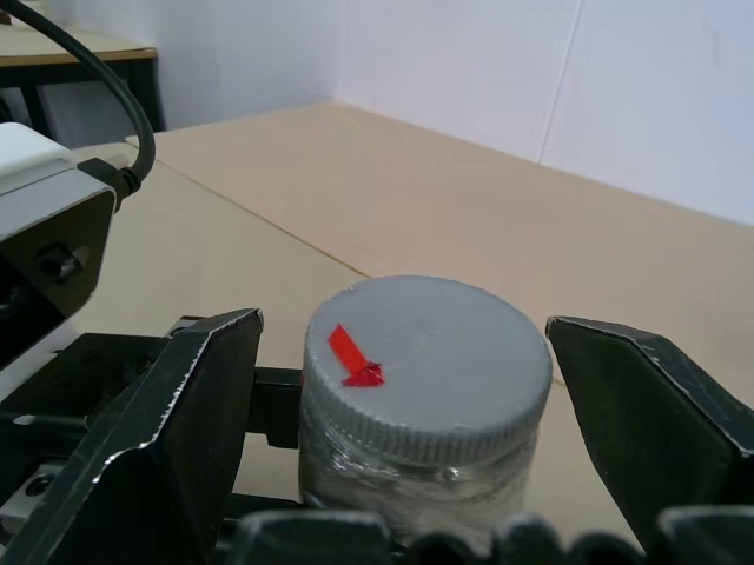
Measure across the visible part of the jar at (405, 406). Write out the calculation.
True size ≈ 4.2 cm
Opposite edges: (304, 383), (535, 437)
Apparent size = √((535 − 304)² + (437 − 383)²) = 237 px
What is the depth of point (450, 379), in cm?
8.0
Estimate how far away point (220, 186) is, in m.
0.50
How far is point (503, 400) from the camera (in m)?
0.08
